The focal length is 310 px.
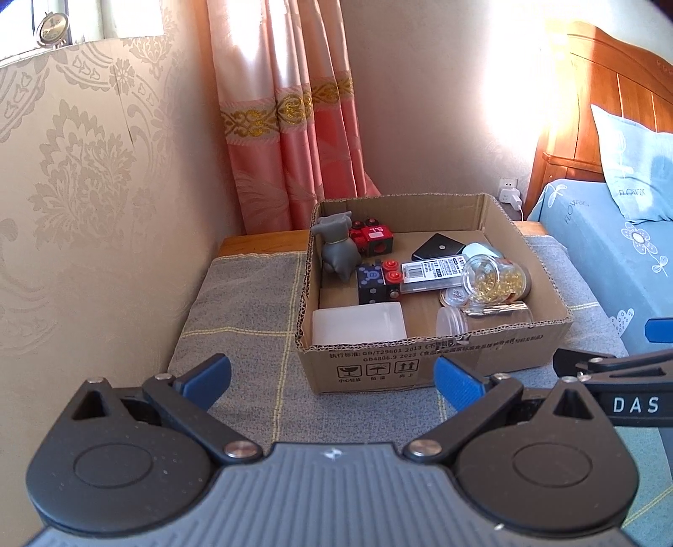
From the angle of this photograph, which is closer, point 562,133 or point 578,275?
point 578,275

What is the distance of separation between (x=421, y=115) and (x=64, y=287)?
1.074 meters

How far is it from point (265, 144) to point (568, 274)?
0.516 meters

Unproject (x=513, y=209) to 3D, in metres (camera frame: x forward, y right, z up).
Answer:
(1.088, 0.727, 0.297)

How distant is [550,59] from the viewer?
61.9 centimetres

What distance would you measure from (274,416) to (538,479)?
260mm

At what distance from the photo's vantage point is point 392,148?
3.314ft

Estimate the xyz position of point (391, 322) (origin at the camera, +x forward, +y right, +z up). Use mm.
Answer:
(275, 52, -35)

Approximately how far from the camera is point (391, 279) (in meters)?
0.323

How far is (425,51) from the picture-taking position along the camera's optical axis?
779 millimetres

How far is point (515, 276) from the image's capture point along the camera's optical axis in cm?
28.6

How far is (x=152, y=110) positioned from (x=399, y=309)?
369mm

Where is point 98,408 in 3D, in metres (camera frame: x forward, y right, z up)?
(0.071, -0.072, -0.039)

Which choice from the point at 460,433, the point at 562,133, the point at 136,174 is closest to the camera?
the point at 460,433

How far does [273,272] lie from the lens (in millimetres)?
416

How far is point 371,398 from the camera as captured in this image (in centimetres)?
28.0

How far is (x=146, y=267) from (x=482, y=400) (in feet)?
1.153

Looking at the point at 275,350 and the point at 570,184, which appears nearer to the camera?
the point at 275,350

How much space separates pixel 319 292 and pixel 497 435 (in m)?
0.299

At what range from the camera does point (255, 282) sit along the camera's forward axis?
40.0 centimetres

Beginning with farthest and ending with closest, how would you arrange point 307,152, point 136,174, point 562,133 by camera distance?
point 562,133 > point 307,152 > point 136,174

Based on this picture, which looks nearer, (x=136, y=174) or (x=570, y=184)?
(x=136, y=174)

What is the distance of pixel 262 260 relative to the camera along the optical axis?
434 millimetres
